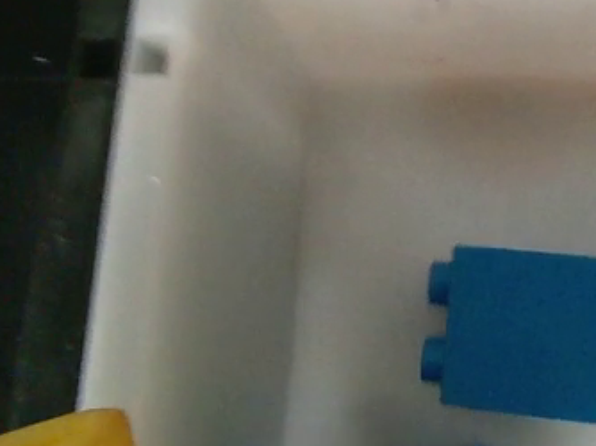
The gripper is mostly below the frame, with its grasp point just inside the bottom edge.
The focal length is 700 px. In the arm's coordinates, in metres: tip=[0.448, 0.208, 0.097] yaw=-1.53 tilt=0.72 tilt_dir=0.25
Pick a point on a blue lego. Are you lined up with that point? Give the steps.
Blue lego: pixel (548, 329)
Where the gripper would land if lowered straight down: (429, 407)
Offset right in the picture ≈ 0.028 m
Offset up in the picture ≈ 0.017 m
Picture right, in the arm's axes = (cos(yaw), sin(yaw)) = (cos(-1.53), sin(-1.53)) = (0.041, -0.999)
Picture up, in the arm's axes = (-sin(yaw), cos(yaw)) = (0.999, 0.041)
Move = offset right × picture right + offset up × picture up = 0.028 × (0.041, -0.999) + 0.017 × (0.999, 0.041) = (0.018, -0.027) m
Goal = tip + move = (0.448, 0.208) + (0.018, -0.027) = (0.466, 0.181) m
Length of the move = √(0.018² + (-0.027)²) = 0.032 m
Lined up (within 0.02 m)? 0.032 ≥ 0.02, so no
